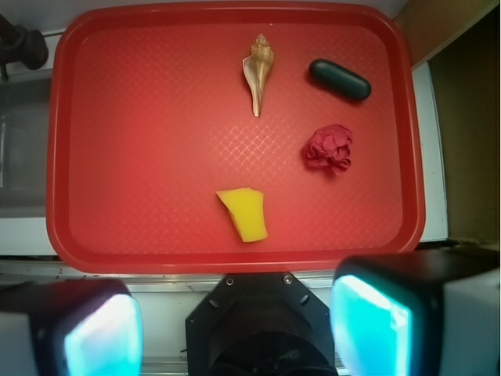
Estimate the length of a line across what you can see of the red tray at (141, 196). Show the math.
Real span ≈ 41.9 cm
Edges: (49, 137), (418, 137)
Apparent span = 418 - 49 = 369 px
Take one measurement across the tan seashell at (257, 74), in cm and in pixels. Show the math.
Real span ≈ 2.6 cm
Edges: (243, 71), (266, 77)
Apparent span = √((266 - 243)² + (77 - 71)²) = 24 px
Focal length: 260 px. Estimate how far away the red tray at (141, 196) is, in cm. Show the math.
Distance = focal length × real span / apparent span = 260 × 41.9 / 369 = 29.5 cm
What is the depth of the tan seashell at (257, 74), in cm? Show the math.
Distance = focal length × real span / apparent span = 260 × 2.6 / 24 = 28.2 cm
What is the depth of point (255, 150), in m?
0.29
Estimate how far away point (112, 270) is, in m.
0.27
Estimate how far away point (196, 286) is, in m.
0.29
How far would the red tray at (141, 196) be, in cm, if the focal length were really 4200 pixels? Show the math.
Distance = focal length × real span / apparent span = 4200 × 41.9 / 369 = 476.9 cm
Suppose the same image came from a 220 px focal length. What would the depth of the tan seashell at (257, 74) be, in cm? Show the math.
Distance = focal length × real span / apparent span = 220 × 2.6 / 24 = 23.8 cm
